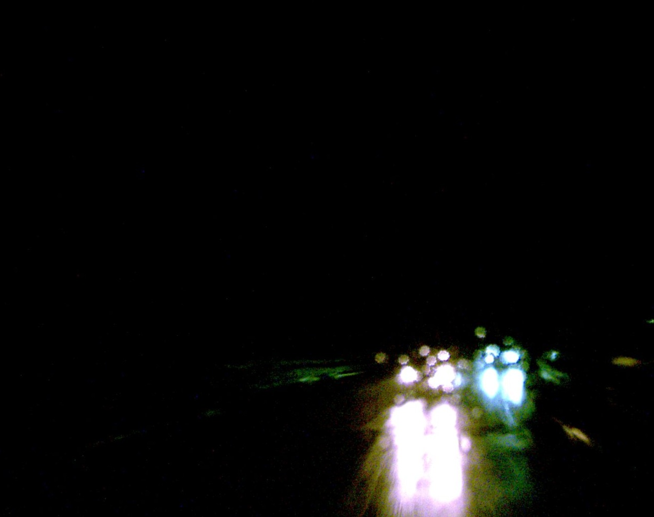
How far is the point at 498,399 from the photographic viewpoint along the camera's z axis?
1350 cm

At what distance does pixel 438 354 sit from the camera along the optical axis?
15.9m

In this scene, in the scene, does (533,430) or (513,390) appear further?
(513,390)

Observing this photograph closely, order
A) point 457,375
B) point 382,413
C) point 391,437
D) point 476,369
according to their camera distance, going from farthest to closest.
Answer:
point 476,369, point 457,375, point 382,413, point 391,437

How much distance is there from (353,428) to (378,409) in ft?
10.2

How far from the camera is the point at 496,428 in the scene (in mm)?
9056

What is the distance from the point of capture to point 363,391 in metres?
18.1

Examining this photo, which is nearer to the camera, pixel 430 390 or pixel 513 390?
pixel 513 390

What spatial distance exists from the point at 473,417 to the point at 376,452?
4.21 m

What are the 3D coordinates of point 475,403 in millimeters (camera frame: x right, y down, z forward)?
(4116, 3981, 12902)

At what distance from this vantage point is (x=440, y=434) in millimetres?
8908

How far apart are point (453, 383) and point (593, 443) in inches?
343

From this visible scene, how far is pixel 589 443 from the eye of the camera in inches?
275

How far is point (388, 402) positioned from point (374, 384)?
24.6 ft

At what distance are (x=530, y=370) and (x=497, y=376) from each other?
3407 millimetres

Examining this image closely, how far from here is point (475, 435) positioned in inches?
338

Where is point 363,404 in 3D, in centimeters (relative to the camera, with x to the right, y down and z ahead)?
(102, 426, 1402)

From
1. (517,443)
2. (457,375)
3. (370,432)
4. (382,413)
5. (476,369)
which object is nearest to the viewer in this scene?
(517,443)

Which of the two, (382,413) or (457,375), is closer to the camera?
(382,413)

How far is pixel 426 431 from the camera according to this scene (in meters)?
9.33

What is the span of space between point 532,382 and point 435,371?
454 cm

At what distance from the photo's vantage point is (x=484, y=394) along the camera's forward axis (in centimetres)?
1481

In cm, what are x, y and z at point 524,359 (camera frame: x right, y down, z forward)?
(1373, 684, 3226)
